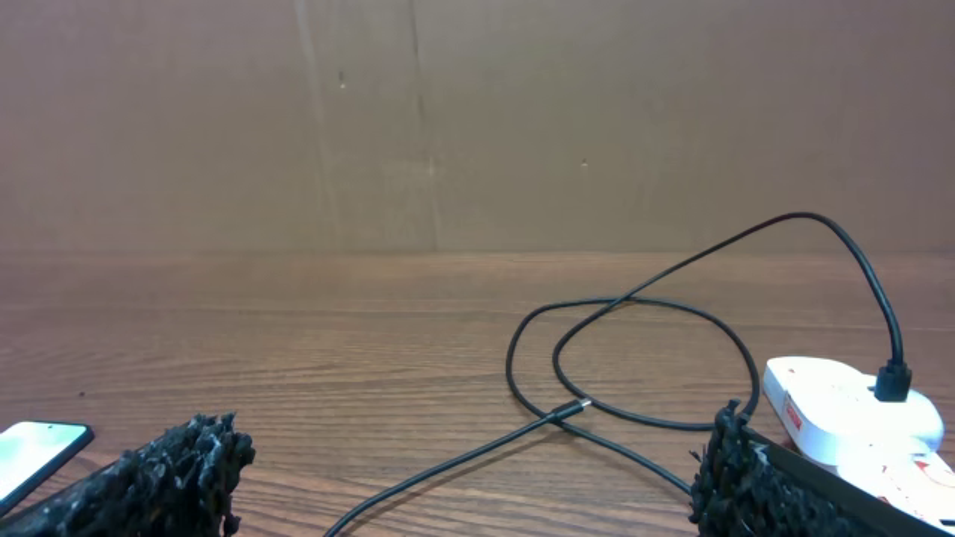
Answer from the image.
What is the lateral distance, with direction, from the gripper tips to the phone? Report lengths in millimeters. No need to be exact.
left 328 mm

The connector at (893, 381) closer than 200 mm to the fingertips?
nope

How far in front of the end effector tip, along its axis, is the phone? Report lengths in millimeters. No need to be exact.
200 mm

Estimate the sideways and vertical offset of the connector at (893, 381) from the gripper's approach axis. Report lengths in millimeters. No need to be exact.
right 229 mm; down 95 mm

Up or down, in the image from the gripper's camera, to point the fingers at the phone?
down

